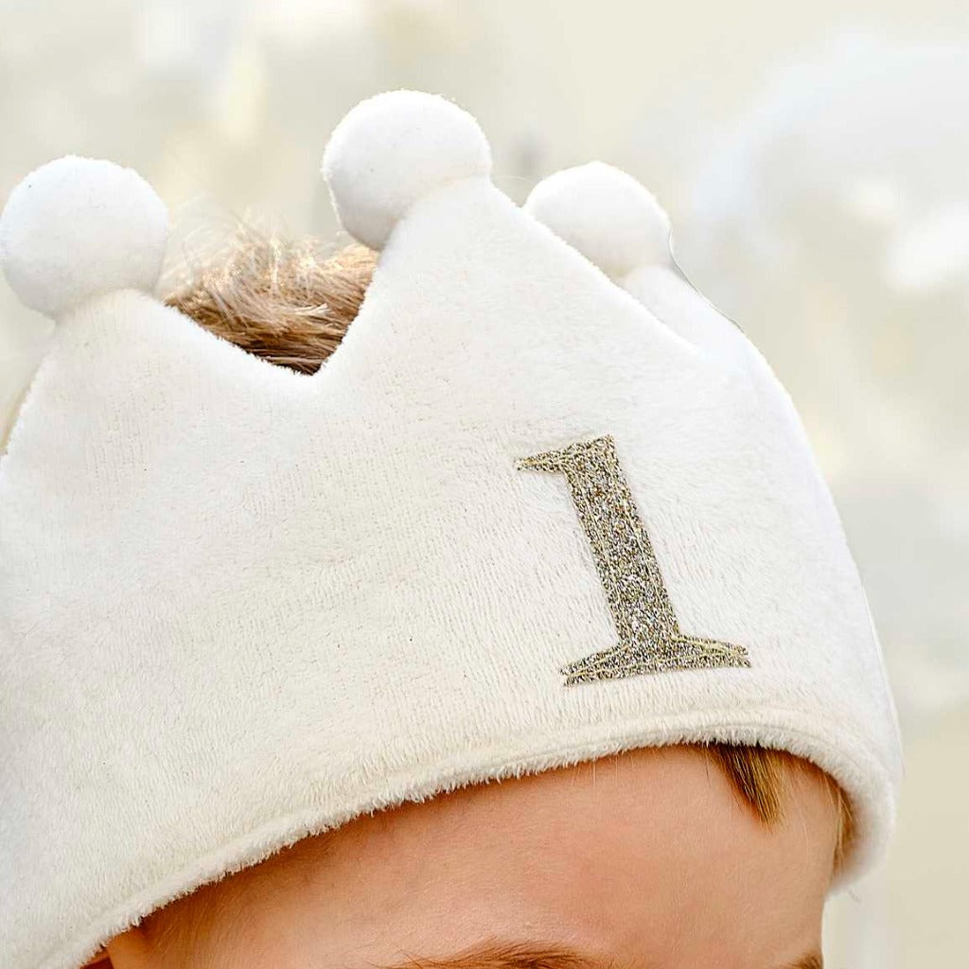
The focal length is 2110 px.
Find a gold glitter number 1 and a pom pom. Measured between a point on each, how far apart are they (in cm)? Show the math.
Gold glitter number 1: pixel (626, 572), depth ≈ 35.6 cm
Pom pom: pixel (398, 159), depth ≈ 38.2 cm
Offset in the image plane ≈ 8.4 cm
Depth offset = 38.2 - 35.6 = 2.6 cm
Distance = √(offset in the image plane² + depth offset²) = √(8.4² + 2.6²) = 8.8 cm
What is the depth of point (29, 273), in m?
0.378
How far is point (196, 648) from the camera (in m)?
0.355
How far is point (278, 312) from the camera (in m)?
0.420
